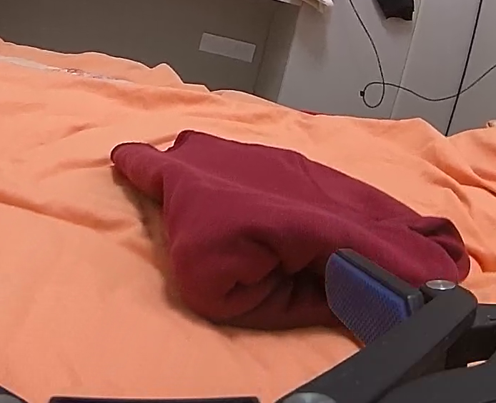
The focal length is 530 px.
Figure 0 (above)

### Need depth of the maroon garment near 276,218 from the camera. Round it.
Roughly 1 foot from the viewpoint.

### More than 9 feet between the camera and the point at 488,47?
no

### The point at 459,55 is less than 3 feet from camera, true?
no

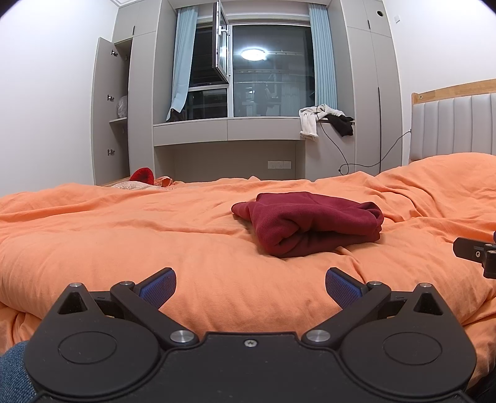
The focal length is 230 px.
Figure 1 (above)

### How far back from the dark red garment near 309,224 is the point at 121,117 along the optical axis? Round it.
By about 5 feet.

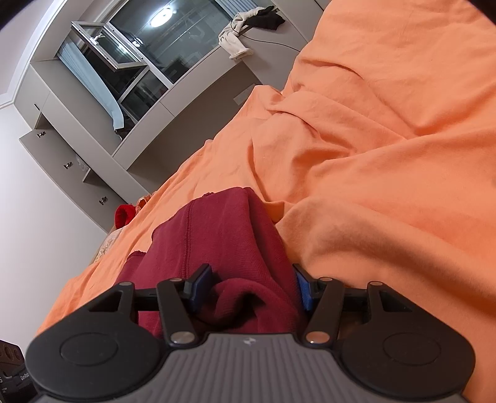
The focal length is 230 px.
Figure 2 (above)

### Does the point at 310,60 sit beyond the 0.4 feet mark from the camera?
yes

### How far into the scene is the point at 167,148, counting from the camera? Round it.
Maybe 7 feet.

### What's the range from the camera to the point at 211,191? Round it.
Roughly 1 foot.

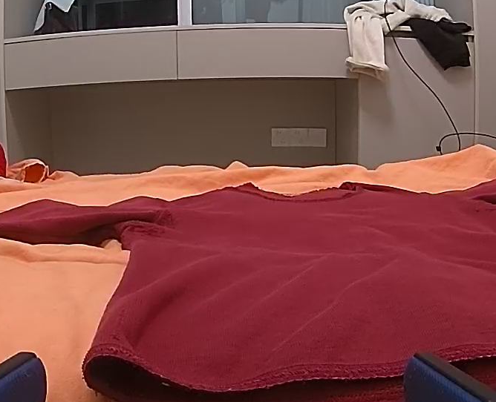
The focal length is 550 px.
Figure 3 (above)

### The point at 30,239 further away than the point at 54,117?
no

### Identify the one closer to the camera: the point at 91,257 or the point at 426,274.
The point at 426,274 is closer to the camera.

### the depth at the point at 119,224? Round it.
Somewhere near 2 feet.

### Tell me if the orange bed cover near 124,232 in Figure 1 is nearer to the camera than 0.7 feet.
no

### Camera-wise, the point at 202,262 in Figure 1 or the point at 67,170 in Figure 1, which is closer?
the point at 202,262 in Figure 1

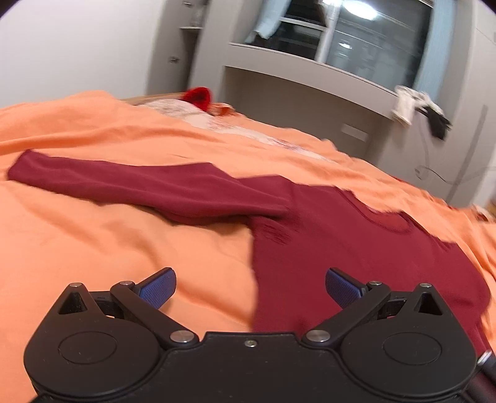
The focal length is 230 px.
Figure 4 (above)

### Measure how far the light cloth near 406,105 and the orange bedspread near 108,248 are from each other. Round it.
Somewhere around 6 feet.

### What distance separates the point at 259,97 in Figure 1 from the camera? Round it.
Maybe 8 feet.

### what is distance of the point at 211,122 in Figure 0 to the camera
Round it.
The point at 211,122 in Figure 0 sits about 2 feet away.

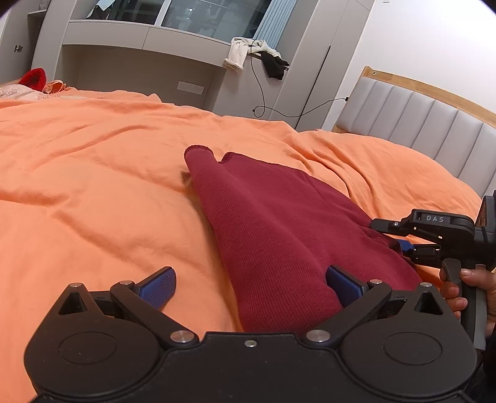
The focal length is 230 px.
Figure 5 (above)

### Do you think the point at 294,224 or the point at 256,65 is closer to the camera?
Pretty sure it's the point at 294,224.

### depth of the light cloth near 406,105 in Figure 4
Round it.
I'd estimate 4 feet.

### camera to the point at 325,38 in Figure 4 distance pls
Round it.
Roughly 6 feet from the viewpoint.

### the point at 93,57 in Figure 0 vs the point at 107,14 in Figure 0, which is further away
That would be the point at 107,14 in Figure 0.

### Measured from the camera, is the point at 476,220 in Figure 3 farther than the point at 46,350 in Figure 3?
yes

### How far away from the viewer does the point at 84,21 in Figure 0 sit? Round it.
7 feet from the camera.

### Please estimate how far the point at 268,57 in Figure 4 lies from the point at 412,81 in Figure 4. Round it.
Best guess: 5 feet.

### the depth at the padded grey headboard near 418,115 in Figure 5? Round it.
Roughly 3 feet.

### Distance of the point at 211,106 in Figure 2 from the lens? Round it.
Approximately 7 feet.

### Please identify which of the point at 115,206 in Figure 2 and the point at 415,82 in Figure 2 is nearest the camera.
The point at 415,82 in Figure 2 is nearer the lens.

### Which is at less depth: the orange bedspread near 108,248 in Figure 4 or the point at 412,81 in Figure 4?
The orange bedspread near 108,248 in Figure 4 is nearer.

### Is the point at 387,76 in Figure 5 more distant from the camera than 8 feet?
no

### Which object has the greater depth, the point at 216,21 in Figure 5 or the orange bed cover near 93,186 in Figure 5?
The point at 216,21 in Figure 5 is farther.

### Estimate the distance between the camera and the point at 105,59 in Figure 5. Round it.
5 feet.

